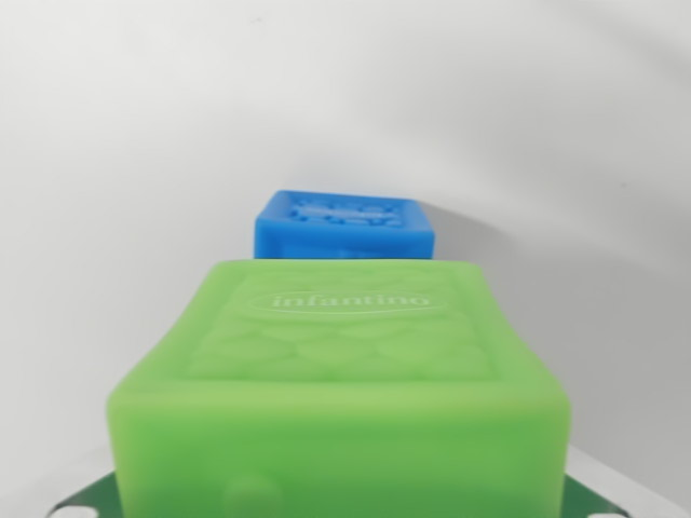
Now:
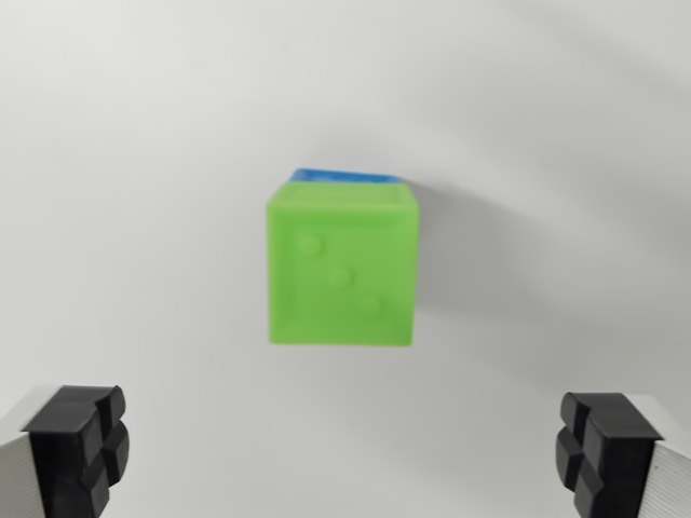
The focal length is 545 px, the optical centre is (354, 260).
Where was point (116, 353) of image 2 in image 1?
[38, 437]
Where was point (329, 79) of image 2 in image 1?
[321, 64]
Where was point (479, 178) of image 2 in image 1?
[532, 201]
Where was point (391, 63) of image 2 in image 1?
[409, 39]
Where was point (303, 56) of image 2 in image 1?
[283, 31]
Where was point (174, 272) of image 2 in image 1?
[111, 331]
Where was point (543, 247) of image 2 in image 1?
[619, 295]
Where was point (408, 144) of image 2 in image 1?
[433, 154]
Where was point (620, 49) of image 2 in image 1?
out of view
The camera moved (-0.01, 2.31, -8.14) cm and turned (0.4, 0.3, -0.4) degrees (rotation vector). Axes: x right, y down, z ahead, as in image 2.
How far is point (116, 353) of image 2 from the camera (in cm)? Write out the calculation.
In image 1: (38, 437)
Lens distortion: small
With the camera's turn undone = (38, 437) rotated by (-0.4, -0.3, 0.4) degrees = (32, 440)
Parallax in y = 440 - 353 = 87 px
Pixels from centre = 440 - 260 = 180 px
Depth = (focal length × move down - pixels from centre × move ahead) / parallax = (545 × 2.31 - 180 × (-8.14)) / 87 = (1258.95 - (-1465.2)) / 87 = 2724.15 / 87 = 31.3 cm
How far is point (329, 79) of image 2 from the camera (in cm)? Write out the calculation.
In image 1: (321, 64)
Lens distortion: small
With the camera's turn undone = (321, 64) rotated by (-0.4, -0.3, 0.4) degrees = (320, 68)
Parallax in y = 68 - 79 = -11 px
Pixels from centre = 68 - 260 = -192 px
Depth = (focal length × move down - pixels from centre × move ahead) / parallax = (545 × 2.31 - (-192) × (-8.14)) / (-11) = (1258.95 - 1562.88) / (-11) = -303.93 / (-11) = 27.6 cm
